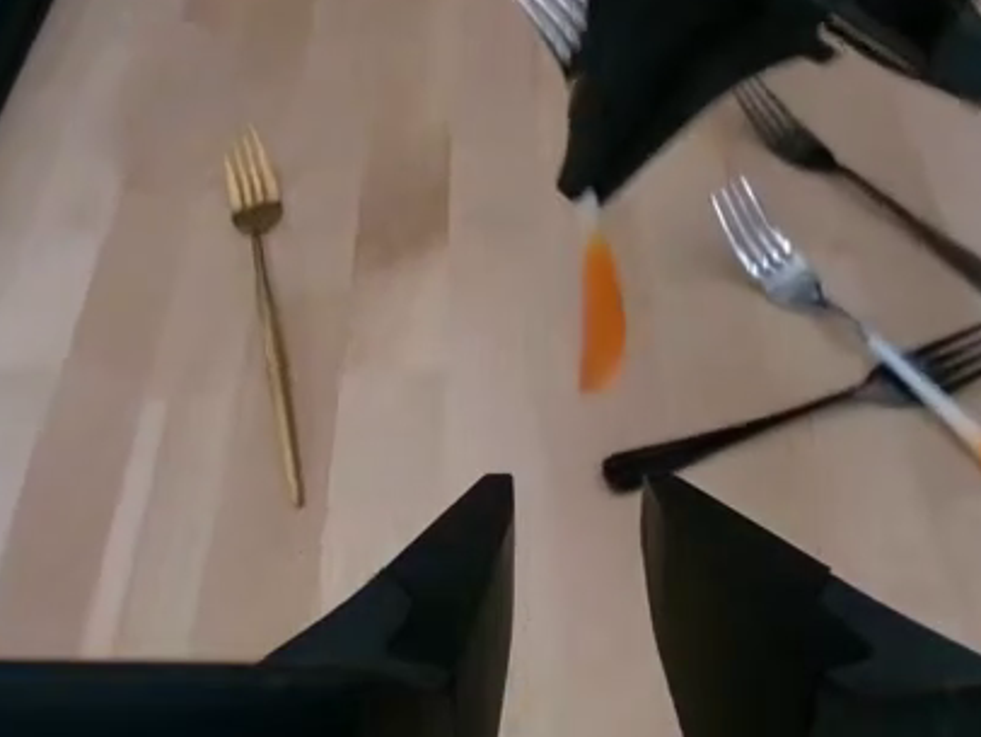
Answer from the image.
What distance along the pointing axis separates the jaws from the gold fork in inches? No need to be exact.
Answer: 13 in in the pointing direction.
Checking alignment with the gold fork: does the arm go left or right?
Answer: From what I can see, left.
